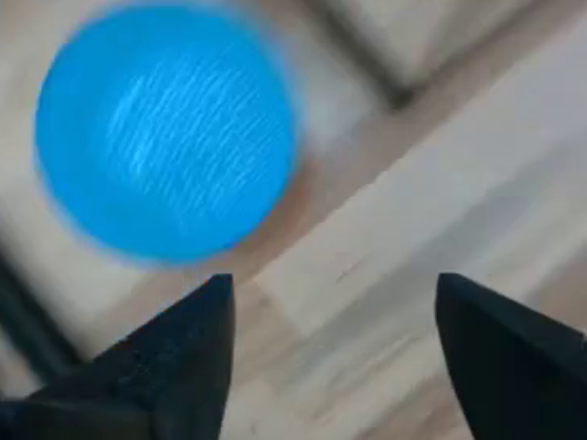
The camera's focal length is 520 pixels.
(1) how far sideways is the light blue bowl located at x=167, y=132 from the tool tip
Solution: Left 2.7 inches
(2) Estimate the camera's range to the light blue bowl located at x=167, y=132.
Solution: 9.8 inches
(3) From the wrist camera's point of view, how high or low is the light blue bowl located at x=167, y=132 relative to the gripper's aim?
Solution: Up 0.2 inches
